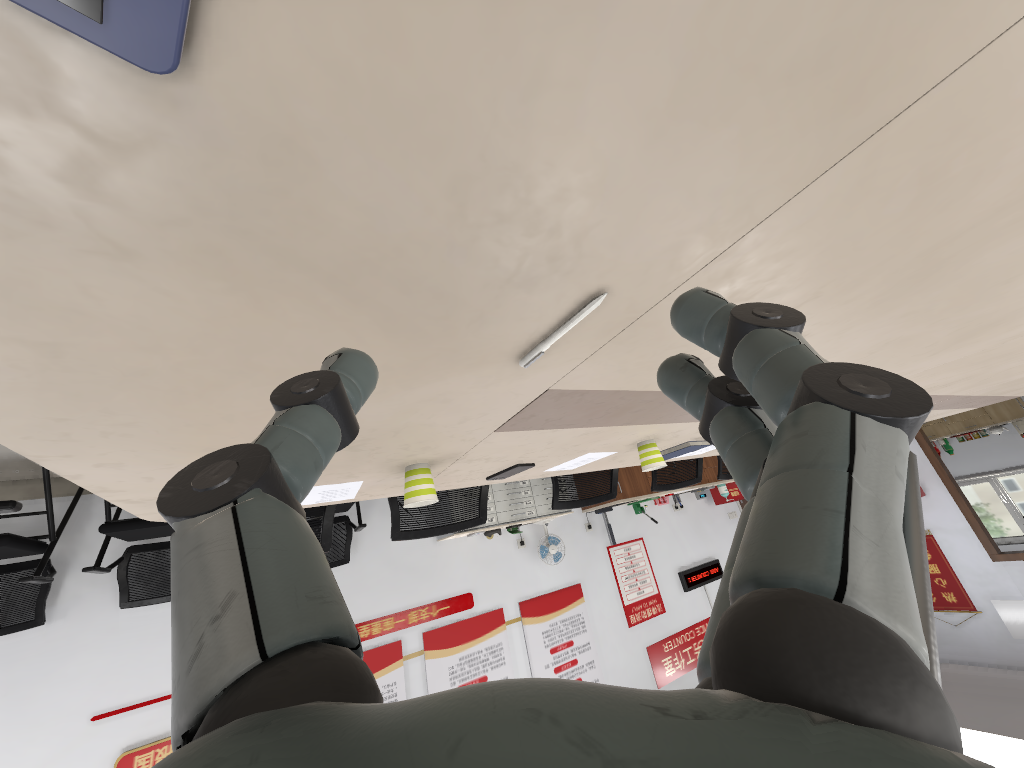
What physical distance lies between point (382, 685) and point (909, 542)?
3.476 m

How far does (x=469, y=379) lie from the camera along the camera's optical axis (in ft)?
1.575

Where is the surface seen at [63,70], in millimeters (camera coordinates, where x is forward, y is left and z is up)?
(146, 172, 120)

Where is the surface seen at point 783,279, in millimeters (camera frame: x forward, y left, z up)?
(410, -292, 113)

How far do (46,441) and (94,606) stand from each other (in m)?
2.931

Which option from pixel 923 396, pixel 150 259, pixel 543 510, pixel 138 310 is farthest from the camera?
pixel 543 510

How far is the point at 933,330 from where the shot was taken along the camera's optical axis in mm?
700

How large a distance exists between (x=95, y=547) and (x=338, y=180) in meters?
3.418

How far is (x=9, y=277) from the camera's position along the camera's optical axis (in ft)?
0.724

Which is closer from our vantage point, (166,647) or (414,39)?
(414,39)

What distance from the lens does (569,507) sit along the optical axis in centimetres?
202.5

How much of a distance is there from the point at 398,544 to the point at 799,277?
10.810 feet

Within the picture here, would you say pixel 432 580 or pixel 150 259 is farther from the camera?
pixel 432 580

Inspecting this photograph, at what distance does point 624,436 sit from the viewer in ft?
3.324

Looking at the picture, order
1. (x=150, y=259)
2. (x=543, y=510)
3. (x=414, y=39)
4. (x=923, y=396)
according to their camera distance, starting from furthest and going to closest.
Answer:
1. (x=543, y=510)
2. (x=150, y=259)
3. (x=414, y=39)
4. (x=923, y=396)

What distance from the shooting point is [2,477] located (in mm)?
2216

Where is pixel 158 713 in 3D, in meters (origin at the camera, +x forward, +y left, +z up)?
(2.160, 2.005, -1.869)

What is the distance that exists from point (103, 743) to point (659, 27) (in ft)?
11.742

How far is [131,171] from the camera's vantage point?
0.183 meters

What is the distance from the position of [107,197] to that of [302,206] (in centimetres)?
8.8

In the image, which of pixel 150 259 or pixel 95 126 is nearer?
pixel 95 126

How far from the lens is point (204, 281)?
252mm

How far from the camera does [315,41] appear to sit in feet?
0.502
